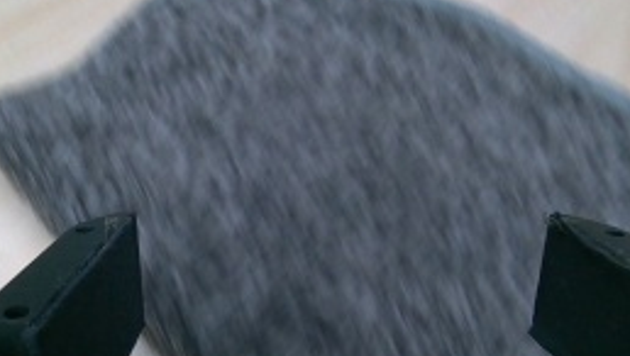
[request] hey which is further back, the point at [313, 296] or the point at [108, 293]
Answer in a sentence.
[reply] The point at [313, 296] is further.
[request] hey which is further back, the point at [479, 108] or the point at [13, 330]
Answer in a sentence.
[reply] The point at [479, 108] is further.
[request] hey which is further back, the point at [179, 52] or the point at [189, 242]
Answer in a sentence.
[reply] The point at [179, 52] is further.
[request] Find the distance between the point at [609, 193] and the camera. Answer in a sentence.
[reply] It's roughly 0.16 metres from the lens.
[request] Estimate the true distance between the point at [479, 108] and the point at [313, 296]. Answer in a sentence.
[reply] I get 0.09 metres.
